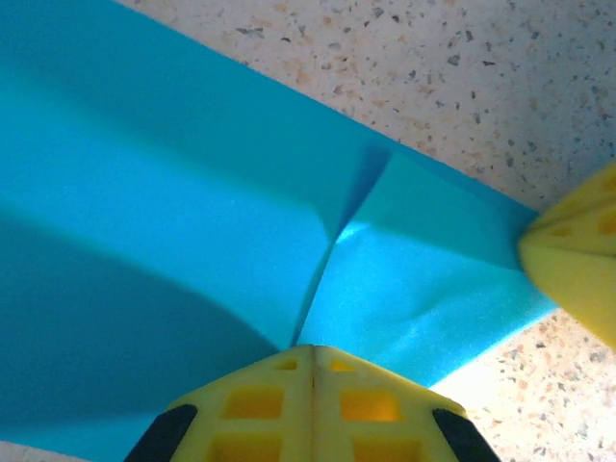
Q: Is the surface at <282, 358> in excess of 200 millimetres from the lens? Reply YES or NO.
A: NO
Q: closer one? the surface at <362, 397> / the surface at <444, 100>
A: the surface at <362, 397>
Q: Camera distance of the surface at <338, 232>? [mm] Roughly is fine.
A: 98 millimetres
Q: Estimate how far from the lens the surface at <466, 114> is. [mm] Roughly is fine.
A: 111 millimetres
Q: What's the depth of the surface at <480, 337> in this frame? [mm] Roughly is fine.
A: 107 millimetres
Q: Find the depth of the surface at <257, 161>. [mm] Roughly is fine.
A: 94 millimetres
